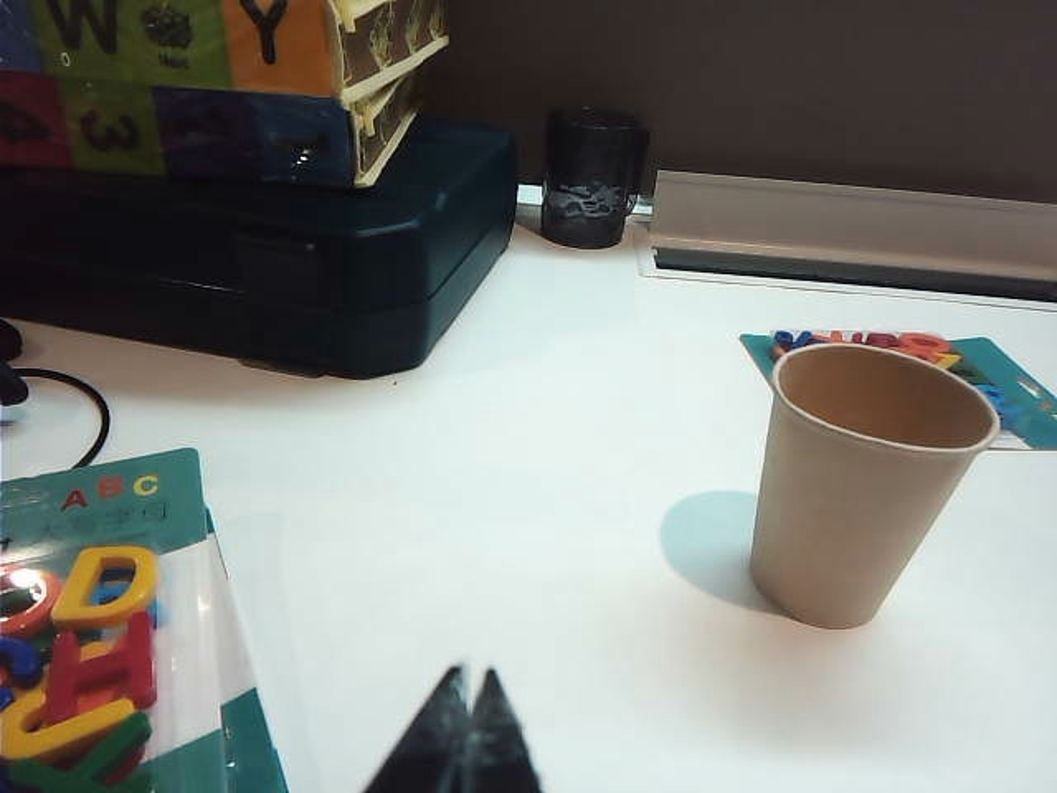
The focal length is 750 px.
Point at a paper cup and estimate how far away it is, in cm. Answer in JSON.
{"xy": [834, 524], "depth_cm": 26.7}
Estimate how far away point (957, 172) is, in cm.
67.4
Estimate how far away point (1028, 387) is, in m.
0.48
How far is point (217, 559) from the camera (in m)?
0.28
